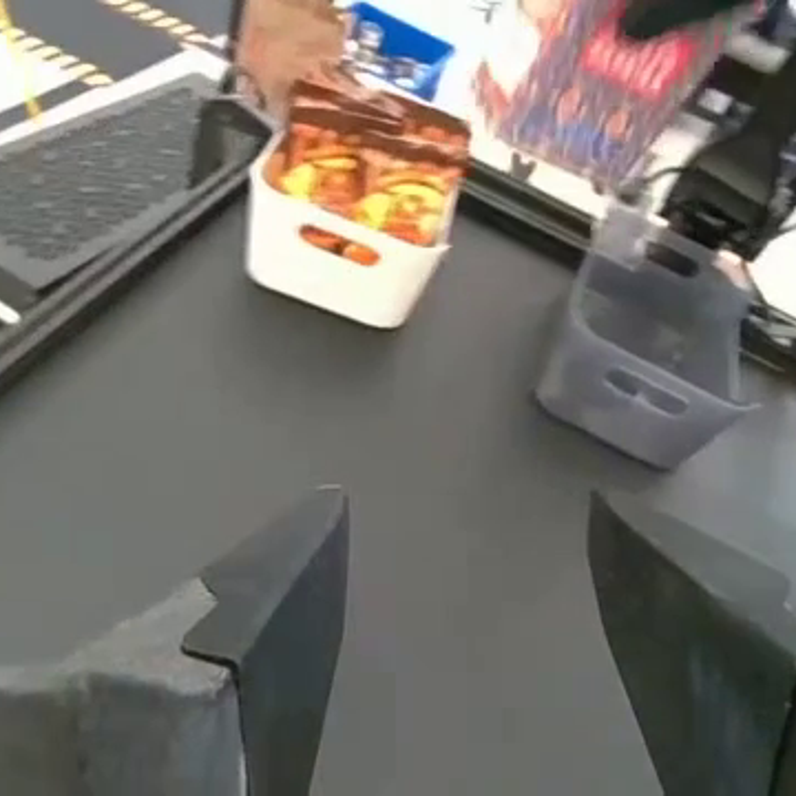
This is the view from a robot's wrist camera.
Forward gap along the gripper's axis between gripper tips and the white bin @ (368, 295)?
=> Looks like 0.398 m.
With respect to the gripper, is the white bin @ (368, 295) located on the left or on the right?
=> My answer: left.
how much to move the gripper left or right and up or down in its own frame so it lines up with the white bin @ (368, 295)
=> Move 0.035 m left and 0.043 m down.
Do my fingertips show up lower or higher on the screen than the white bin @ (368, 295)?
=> In the picture, the fingertips appear lower than the white bin @ (368, 295).
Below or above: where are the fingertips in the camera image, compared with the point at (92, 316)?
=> The fingertips appear below the point at (92, 316) in the camera image.
